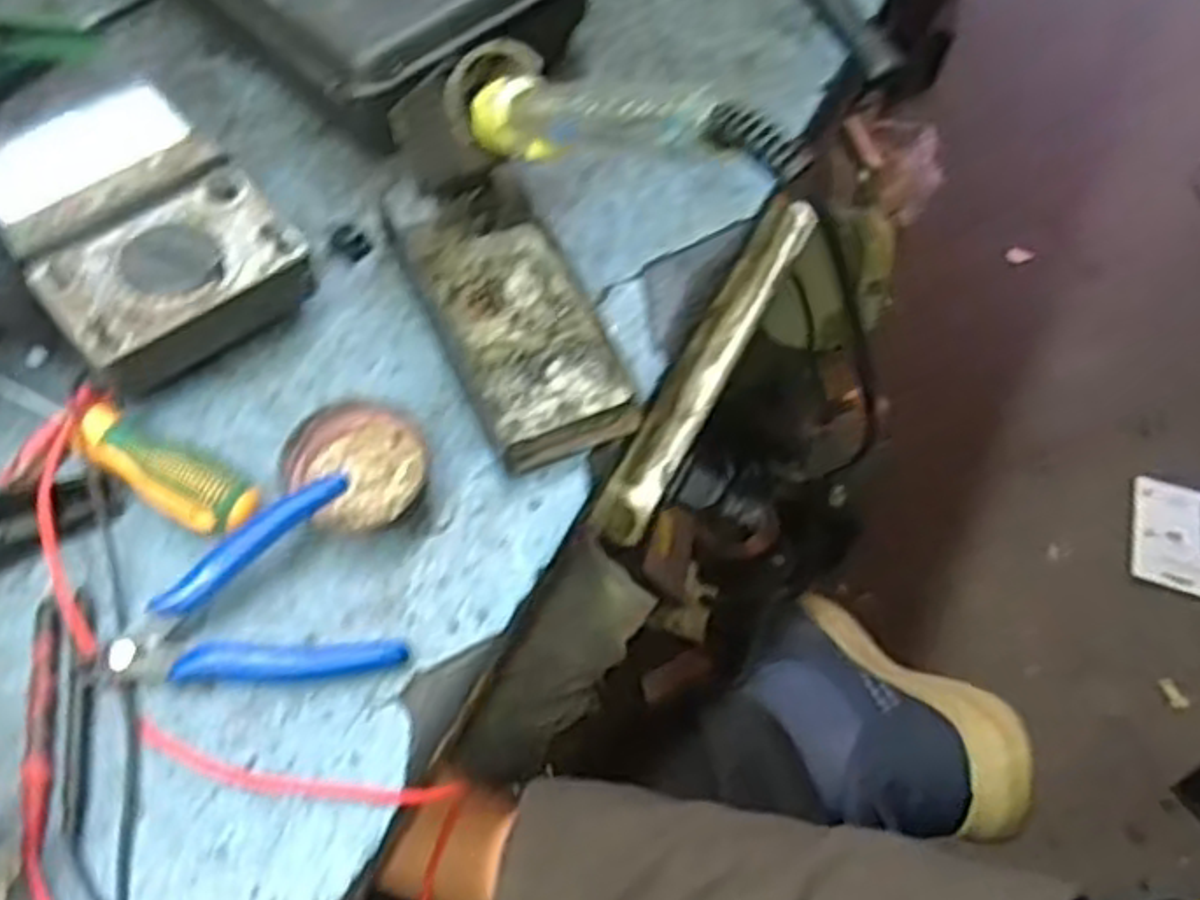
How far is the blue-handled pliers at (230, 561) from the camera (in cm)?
42.8
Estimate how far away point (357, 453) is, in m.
0.44
